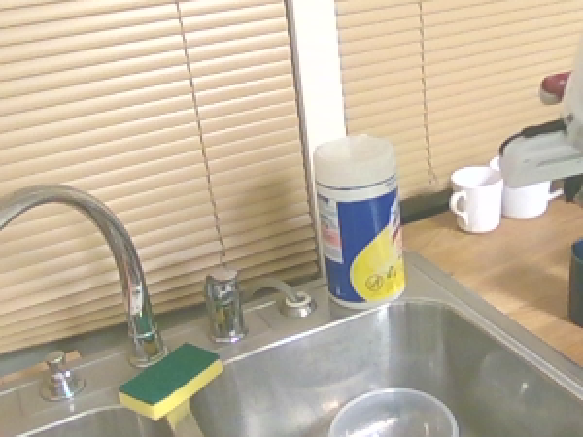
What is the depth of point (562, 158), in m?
0.780
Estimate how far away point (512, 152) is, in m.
0.770
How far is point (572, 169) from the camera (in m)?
0.803
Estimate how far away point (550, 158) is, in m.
0.768
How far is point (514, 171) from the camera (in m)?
0.780
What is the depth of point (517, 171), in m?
0.779
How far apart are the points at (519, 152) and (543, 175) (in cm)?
5.3
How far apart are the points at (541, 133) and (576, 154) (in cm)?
5.2
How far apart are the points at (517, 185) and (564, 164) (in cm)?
5.3
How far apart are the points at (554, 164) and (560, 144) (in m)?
0.034
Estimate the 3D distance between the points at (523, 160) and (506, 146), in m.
0.022
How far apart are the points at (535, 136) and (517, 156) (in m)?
0.028
